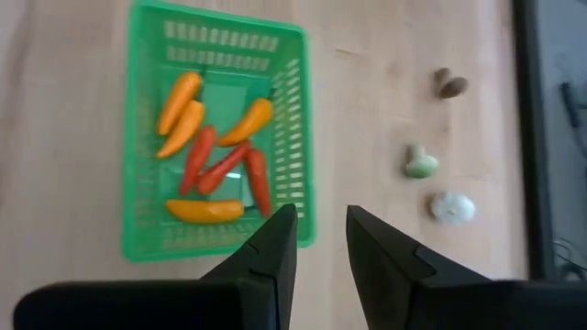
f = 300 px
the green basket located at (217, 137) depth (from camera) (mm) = 231
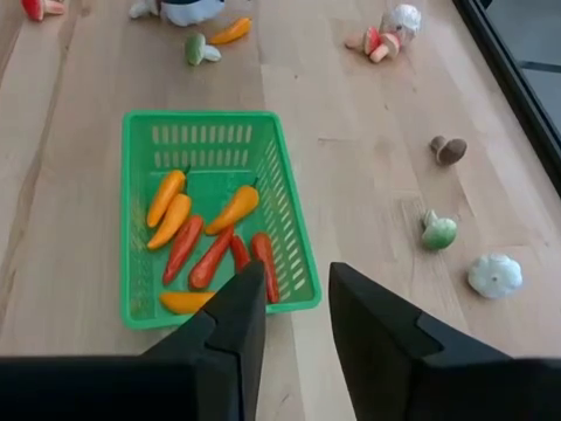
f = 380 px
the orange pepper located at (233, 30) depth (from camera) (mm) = 402
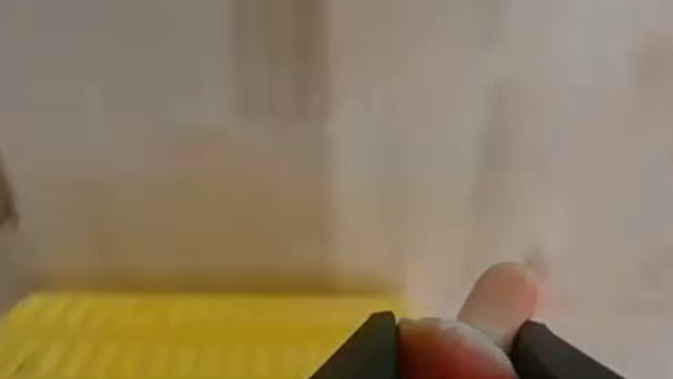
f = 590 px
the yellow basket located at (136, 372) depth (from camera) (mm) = 162
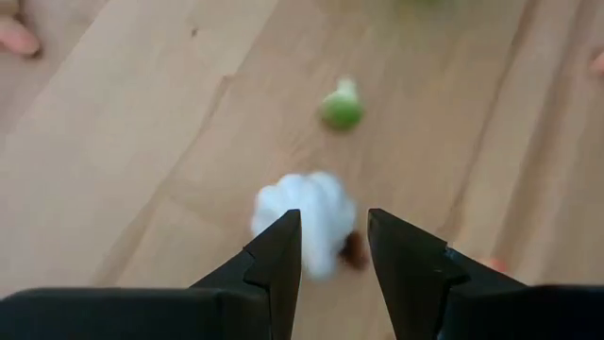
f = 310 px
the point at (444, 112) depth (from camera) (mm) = 239
